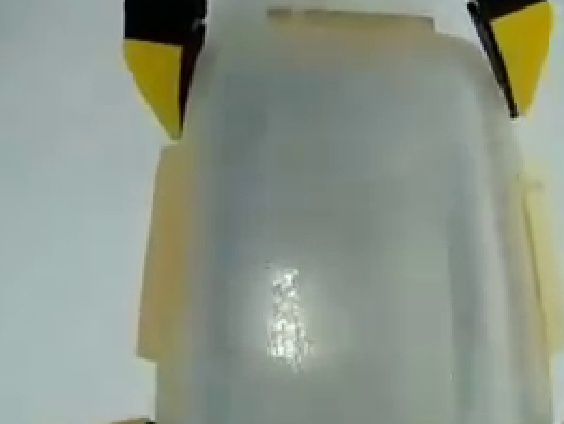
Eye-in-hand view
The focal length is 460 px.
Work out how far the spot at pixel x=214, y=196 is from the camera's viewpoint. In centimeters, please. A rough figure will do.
Looks like 17 cm.

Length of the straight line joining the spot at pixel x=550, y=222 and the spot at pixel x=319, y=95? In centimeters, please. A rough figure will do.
My estimate is 13 cm.

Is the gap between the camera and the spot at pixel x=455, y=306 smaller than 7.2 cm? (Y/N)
N

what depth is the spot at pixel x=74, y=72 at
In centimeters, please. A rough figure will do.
It's 25 cm away.

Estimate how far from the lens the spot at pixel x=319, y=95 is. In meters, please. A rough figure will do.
Around 0.18 m.

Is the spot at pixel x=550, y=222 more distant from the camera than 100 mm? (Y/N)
Y

